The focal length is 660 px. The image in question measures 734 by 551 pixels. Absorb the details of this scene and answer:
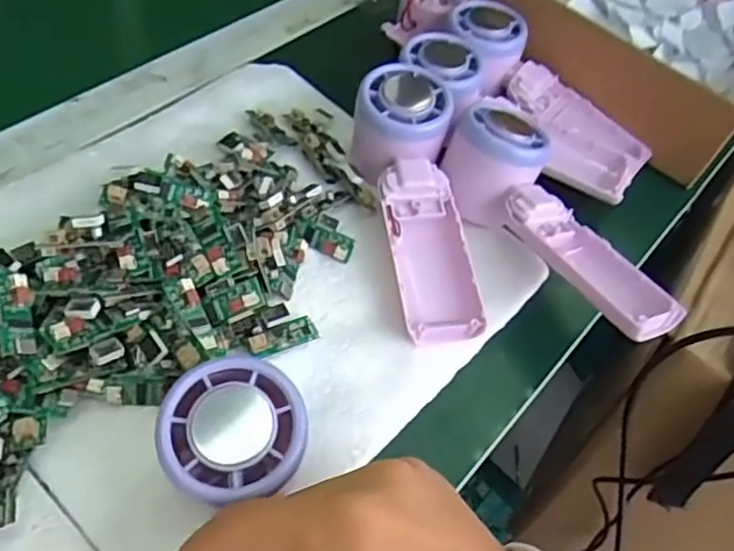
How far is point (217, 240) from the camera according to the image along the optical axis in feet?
1.07

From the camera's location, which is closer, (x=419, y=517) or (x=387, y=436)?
(x=419, y=517)

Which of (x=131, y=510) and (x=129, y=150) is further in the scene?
(x=129, y=150)

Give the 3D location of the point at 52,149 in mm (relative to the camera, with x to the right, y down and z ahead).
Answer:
(-188, -76, 402)

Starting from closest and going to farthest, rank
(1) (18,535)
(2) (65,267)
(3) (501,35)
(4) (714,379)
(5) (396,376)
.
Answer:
(1) (18,535)
(2) (65,267)
(5) (396,376)
(4) (714,379)
(3) (501,35)

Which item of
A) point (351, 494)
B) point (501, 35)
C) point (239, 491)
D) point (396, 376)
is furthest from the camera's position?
point (501, 35)

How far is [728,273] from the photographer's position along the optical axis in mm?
424

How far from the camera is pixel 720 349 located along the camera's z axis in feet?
1.25

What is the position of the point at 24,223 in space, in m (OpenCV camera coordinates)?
(-0.181, -0.027, 0.356)

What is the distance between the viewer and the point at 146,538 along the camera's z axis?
274mm

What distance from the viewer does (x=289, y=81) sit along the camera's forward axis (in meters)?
0.45

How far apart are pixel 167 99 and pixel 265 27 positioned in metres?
0.11

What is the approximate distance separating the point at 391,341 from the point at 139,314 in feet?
0.41

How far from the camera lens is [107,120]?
42.1 centimetres

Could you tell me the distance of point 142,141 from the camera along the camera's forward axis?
1.326 feet

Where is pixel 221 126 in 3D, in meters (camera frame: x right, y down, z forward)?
(-0.091, -0.093, 0.417)

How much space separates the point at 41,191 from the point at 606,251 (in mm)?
312

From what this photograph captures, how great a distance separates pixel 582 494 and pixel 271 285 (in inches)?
12.75

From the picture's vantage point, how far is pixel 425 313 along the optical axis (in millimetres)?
343

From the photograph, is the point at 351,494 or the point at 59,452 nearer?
the point at 351,494

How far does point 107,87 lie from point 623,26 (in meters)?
0.37

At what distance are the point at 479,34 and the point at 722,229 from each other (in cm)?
21.5

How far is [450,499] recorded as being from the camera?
0.24m
